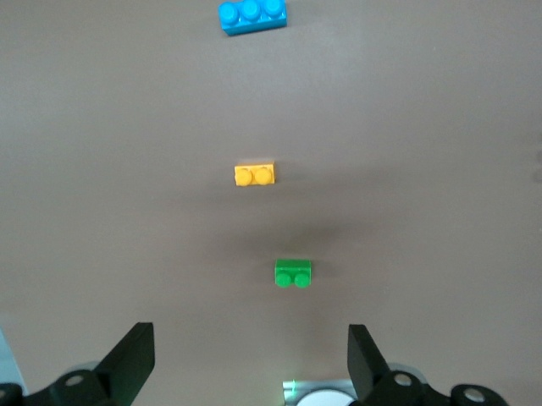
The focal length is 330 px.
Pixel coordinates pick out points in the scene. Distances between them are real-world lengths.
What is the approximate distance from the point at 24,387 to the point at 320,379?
2.159 feet

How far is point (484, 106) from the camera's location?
1.682 ft

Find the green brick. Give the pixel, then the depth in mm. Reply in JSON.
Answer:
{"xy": [293, 274], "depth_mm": 568}

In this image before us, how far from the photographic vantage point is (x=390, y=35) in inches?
19.39

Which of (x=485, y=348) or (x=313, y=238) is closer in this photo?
(x=313, y=238)

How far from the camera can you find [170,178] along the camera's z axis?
0.576m

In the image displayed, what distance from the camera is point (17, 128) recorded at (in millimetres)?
565

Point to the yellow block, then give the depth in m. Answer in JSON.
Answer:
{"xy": [255, 174], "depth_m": 0.521}

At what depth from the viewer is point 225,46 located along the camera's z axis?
51.0 cm

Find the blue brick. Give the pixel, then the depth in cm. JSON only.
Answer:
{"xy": [251, 16], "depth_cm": 46.0}

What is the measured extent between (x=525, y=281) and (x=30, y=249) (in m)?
0.931

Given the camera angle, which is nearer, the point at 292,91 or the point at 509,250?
the point at 292,91

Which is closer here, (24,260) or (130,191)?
(130,191)

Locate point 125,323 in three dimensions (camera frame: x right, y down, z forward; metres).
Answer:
(-0.303, 0.240, 0.667)

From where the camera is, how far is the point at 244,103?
0.534m

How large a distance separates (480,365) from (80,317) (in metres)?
0.814

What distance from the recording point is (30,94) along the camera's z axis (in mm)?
548

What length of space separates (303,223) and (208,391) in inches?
17.11

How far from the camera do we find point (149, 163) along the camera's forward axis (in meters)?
0.571

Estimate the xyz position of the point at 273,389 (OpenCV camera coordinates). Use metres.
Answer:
(0.001, 0.389, 0.694)
